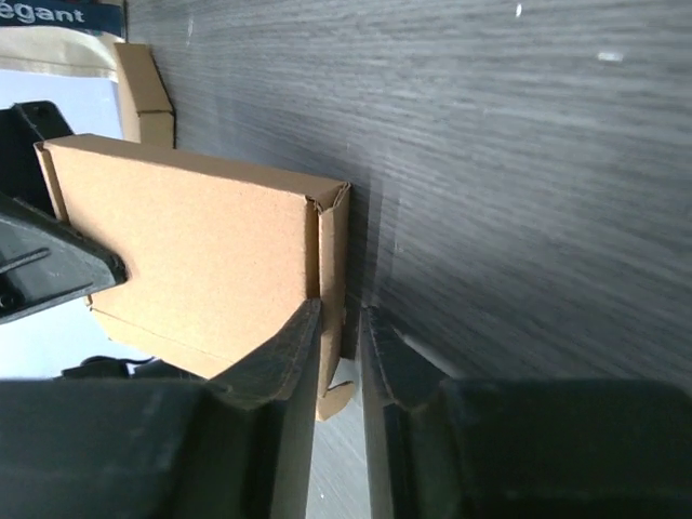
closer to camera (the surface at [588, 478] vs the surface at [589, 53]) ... the surface at [588, 478]
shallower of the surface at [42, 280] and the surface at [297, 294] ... the surface at [297, 294]
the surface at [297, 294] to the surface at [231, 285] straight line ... 1.2 inches
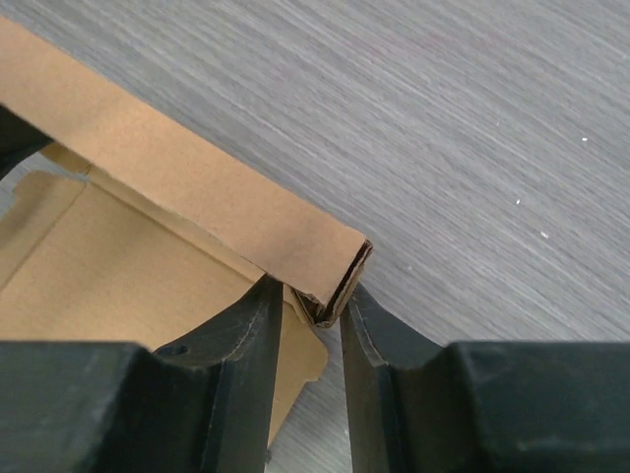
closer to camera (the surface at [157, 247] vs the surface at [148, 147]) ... the surface at [148, 147]
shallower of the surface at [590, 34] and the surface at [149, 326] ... the surface at [149, 326]
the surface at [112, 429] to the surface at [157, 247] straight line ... 6.4 inches
